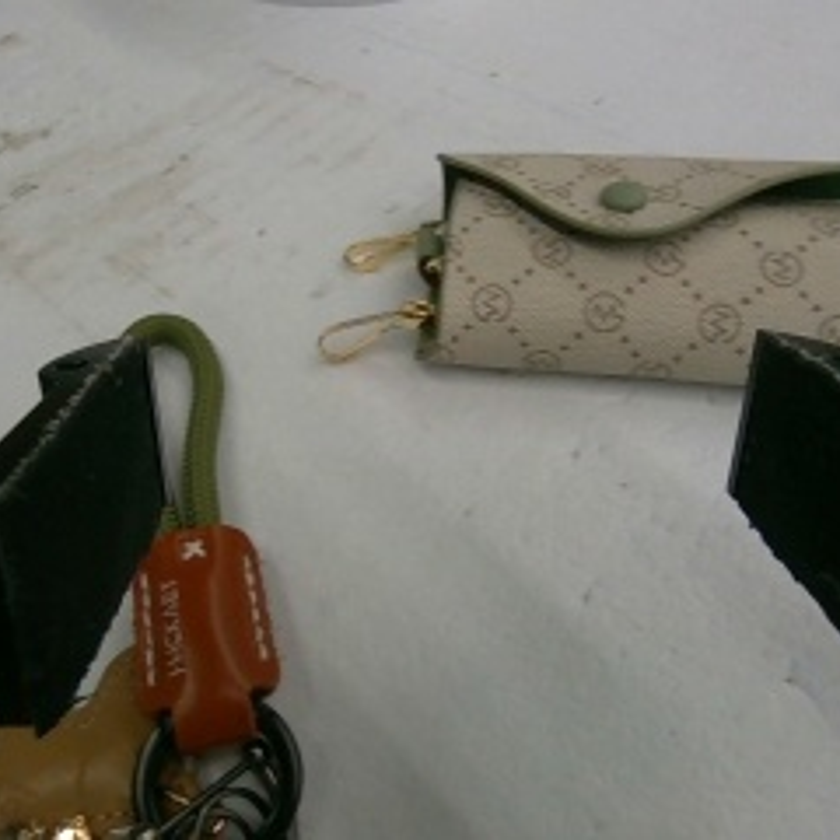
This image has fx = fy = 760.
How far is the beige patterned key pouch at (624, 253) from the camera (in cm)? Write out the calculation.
Physical size ≈ 5.0 cm
Edges: (622, 373), (627, 160)
Apparent size = √((627 - 622)² + (373 - 160)²) = 213 px
Depth = focal length × physical size / apparent size = 760 × 5.0 / 213 = 17.8 cm
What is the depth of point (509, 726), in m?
0.133
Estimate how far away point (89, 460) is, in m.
0.087
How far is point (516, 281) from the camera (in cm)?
16.6
